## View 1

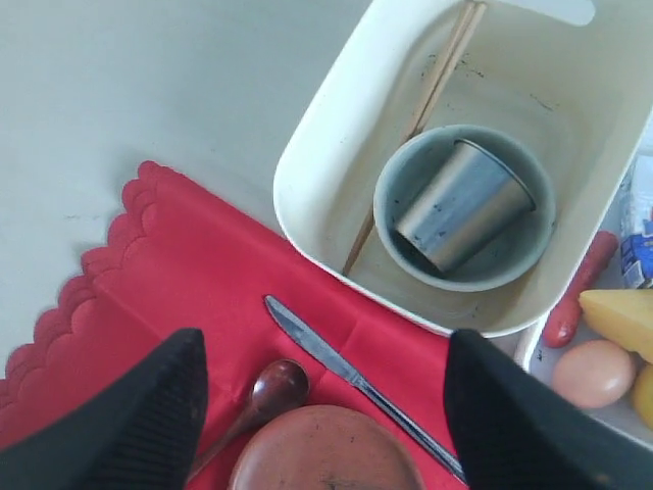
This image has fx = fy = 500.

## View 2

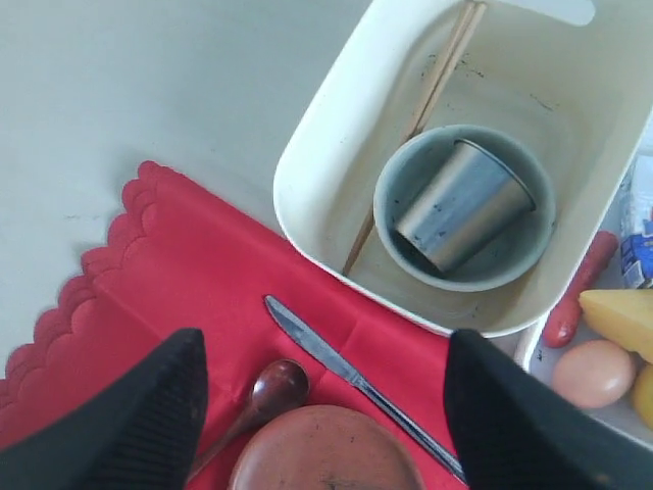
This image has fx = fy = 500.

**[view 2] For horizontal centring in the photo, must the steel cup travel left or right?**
Left

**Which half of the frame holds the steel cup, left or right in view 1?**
Right

